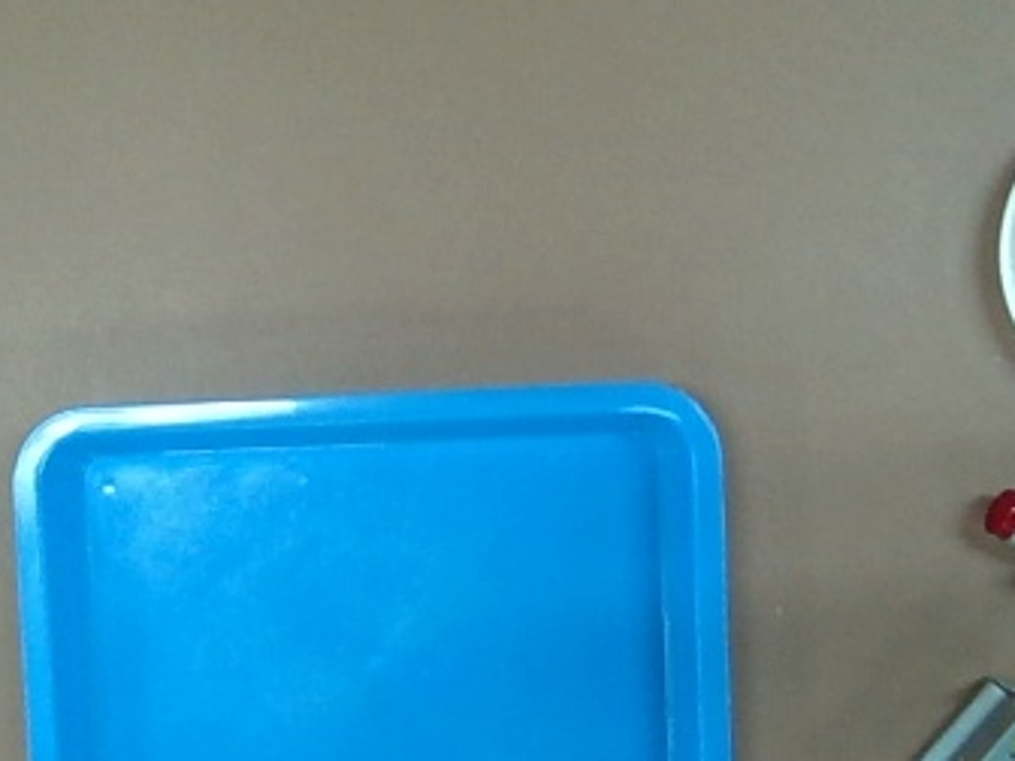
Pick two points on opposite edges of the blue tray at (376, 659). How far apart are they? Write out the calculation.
Real span: about 33.2 cm
Opposite edges: (29, 687), (727, 658)
Span in the image = sqrt((727 - 29)^2 + (687 - 658)^2) = 699 px
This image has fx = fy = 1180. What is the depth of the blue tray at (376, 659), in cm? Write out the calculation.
Depth = focal length * real span / span in the image = 1180 * 33.2 / 699 = 56.0 cm
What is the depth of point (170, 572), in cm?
58.2
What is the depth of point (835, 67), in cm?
56.7
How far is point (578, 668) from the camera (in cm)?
57.7
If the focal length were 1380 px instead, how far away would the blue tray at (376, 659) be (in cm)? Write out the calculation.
Depth = focal length * real span / span in the image = 1380 * 33.2 / 699 = 65.5 cm
